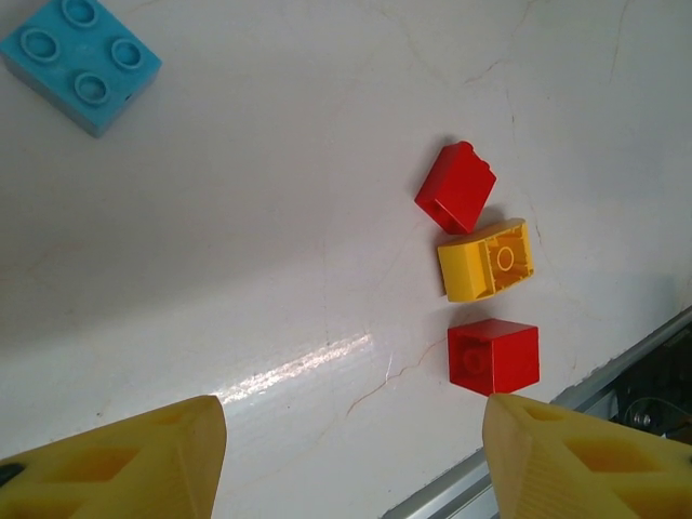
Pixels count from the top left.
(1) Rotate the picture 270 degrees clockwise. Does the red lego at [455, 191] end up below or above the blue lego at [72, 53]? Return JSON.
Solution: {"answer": "above"}
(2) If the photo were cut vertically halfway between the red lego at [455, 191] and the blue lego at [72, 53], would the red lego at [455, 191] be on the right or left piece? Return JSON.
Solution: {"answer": "right"}
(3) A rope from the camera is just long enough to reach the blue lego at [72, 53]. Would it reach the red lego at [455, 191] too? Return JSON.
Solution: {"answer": "no"}
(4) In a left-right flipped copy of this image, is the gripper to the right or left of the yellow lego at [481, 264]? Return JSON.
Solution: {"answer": "right"}
